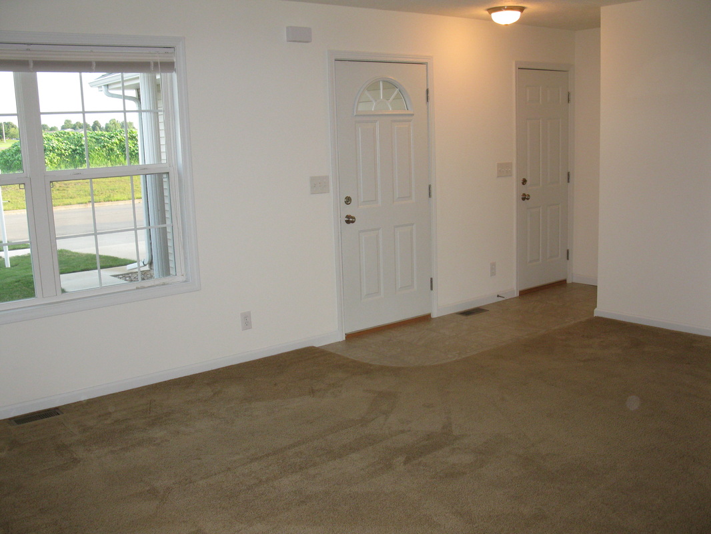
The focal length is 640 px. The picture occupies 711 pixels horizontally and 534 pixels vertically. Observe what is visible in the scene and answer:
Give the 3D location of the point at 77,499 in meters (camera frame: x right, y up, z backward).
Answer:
(-1.19, -0.99, -2.72)

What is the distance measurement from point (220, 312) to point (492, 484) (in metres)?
2.21

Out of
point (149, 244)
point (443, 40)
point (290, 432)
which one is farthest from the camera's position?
point (443, 40)

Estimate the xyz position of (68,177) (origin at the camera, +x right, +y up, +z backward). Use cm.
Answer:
(-164, 51, -364)

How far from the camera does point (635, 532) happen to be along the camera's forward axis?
237 centimetres

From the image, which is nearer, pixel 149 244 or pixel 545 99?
pixel 149 244

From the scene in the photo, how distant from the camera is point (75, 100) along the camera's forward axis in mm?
3625

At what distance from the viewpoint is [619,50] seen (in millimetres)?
4820

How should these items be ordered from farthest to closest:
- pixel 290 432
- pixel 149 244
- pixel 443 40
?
pixel 443 40 > pixel 149 244 > pixel 290 432

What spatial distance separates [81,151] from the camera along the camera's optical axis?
3.68m

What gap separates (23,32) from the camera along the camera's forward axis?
11.0 ft

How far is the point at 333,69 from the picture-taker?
178 inches

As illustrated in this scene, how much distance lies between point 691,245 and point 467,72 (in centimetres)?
221

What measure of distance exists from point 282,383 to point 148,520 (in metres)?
1.49

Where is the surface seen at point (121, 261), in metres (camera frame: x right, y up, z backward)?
(-1.44, 0.03, -3.93)

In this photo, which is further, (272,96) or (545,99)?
(545,99)

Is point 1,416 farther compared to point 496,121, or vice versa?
point 496,121

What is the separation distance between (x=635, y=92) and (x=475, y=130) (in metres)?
1.28

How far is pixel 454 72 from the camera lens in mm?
5246

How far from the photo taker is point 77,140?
3.66 metres

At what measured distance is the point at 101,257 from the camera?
3.84 meters

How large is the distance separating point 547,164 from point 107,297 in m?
4.19

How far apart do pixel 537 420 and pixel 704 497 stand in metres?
0.88
